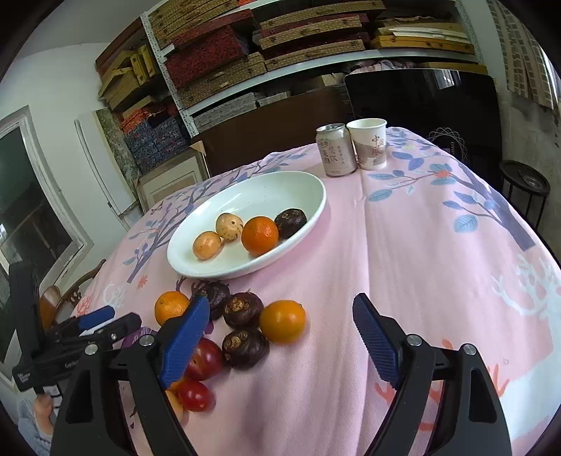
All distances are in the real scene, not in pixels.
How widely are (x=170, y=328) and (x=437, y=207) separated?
27.9 cm

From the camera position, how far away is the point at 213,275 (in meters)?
0.22

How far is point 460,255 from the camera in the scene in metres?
0.15

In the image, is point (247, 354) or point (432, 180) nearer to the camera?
point (247, 354)

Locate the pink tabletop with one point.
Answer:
(421, 263)

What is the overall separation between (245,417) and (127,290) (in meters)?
0.33

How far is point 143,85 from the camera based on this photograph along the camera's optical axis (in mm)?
971

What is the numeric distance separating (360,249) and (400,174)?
17.8 centimetres

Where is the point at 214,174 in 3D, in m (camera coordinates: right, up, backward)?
(-0.407, 0.391, -1.218)

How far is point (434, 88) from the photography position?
671mm

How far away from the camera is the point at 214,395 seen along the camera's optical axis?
14.7 centimetres

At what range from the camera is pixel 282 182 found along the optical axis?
386mm

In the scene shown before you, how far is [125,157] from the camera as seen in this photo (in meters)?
1.24

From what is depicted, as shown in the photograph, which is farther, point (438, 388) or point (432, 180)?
point (432, 180)

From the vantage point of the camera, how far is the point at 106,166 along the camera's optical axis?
3.547ft

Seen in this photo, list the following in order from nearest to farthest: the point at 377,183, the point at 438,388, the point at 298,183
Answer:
the point at 438,388
the point at 377,183
the point at 298,183

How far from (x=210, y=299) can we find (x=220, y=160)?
1.13m

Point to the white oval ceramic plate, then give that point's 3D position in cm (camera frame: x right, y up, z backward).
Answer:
(309, 182), at (4.3, 9.1, -33.4)

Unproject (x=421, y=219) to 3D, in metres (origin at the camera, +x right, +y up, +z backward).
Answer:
(0.161, 0.024, -0.212)
